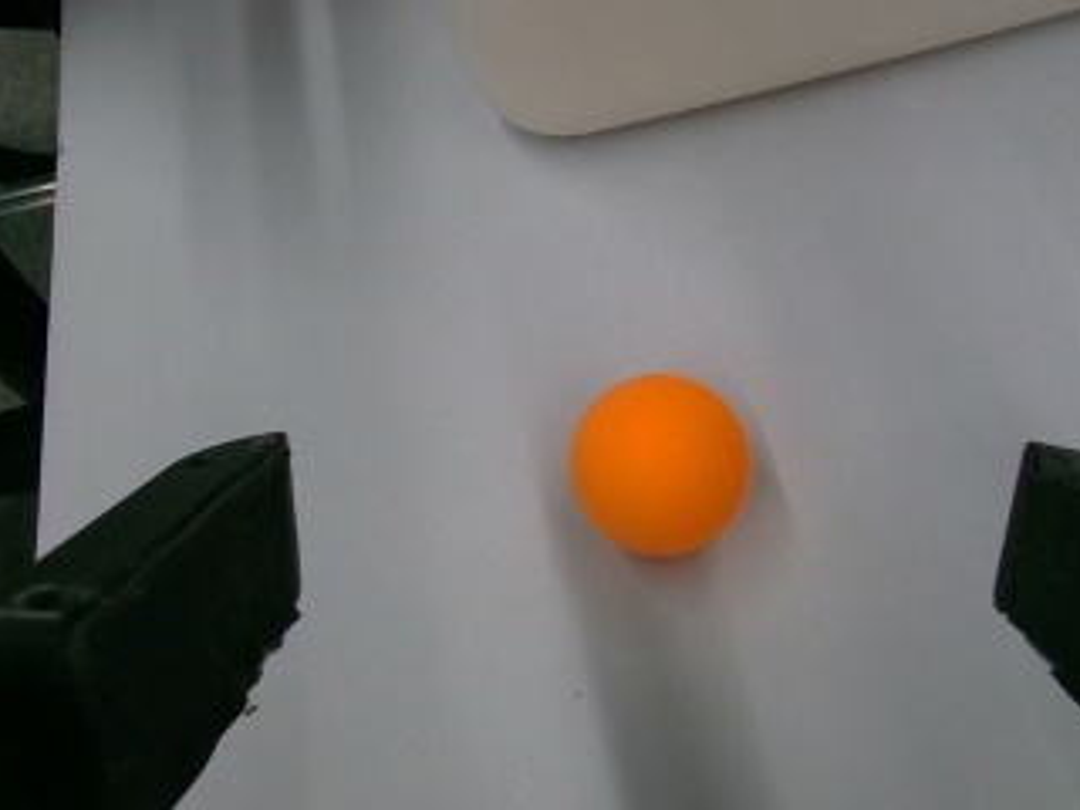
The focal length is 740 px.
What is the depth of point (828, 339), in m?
0.192
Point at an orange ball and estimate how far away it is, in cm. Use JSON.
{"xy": [659, 464], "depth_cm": 14.4}
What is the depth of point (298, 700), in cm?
16.9
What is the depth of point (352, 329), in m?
0.206
